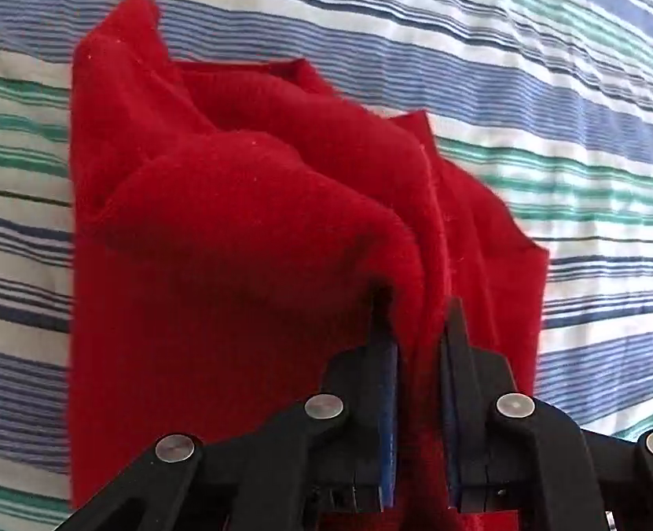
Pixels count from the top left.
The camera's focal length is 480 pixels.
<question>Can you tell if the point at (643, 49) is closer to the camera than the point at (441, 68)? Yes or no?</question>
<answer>No.</answer>
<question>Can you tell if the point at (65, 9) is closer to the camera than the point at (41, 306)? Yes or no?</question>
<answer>No.</answer>
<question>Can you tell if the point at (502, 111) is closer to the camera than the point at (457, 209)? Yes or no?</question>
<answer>No.</answer>
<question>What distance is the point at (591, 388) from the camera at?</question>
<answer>276 millimeters.</answer>
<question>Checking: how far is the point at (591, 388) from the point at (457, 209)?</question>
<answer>151 millimeters.</answer>
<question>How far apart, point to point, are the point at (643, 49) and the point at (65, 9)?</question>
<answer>566 millimeters.</answer>
